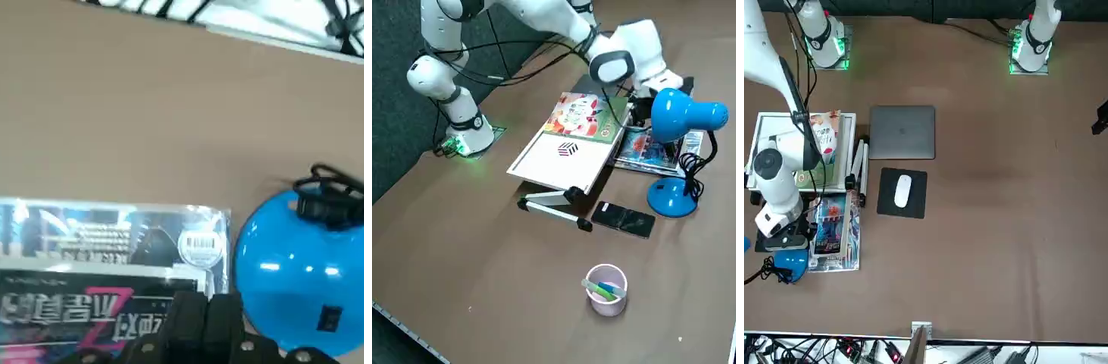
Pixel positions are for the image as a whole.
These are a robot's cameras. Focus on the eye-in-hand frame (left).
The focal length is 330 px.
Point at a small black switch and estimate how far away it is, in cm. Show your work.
Pixel: (328, 320)
Edges: (326, 331), (333, 305)
Size in pixels = sqrt((333 - 326)^2 + (331 - 305)^2) = 27 px
True size ≈ 1.9 cm
Depth = focal length * true size / size in pixels = 330 * 1.9 / 27 = 23.2 cm
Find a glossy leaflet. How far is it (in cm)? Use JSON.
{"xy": [83, 280], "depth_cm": 21.4}
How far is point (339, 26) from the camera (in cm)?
33.0
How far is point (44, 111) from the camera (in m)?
0.26
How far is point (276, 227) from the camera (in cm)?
26.6
